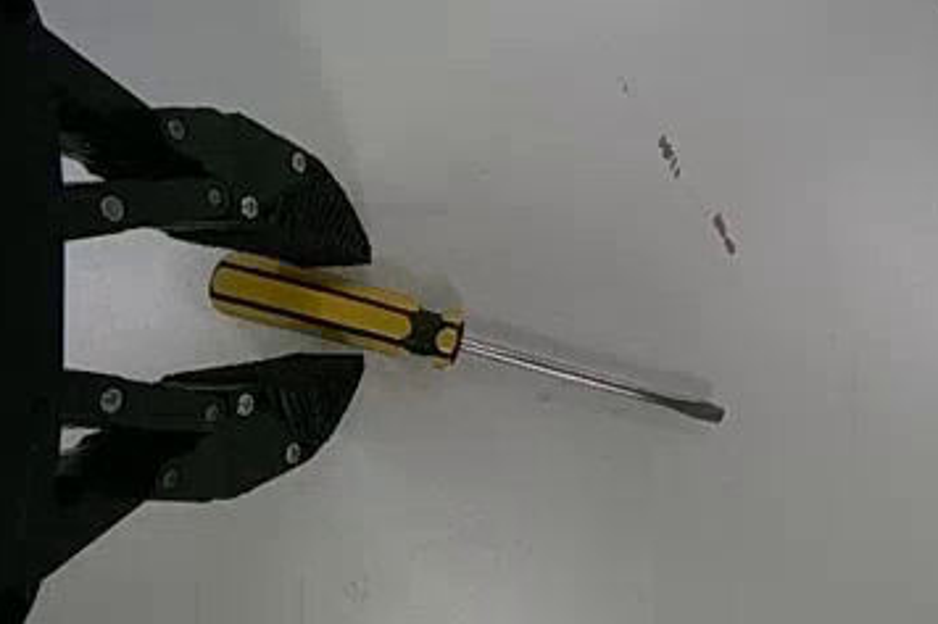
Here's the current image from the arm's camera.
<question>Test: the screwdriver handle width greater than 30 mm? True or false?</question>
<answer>false</answer>
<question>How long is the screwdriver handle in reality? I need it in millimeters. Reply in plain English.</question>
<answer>The longest visible dimension of the screwdriver handle is 75 mm.</answer>
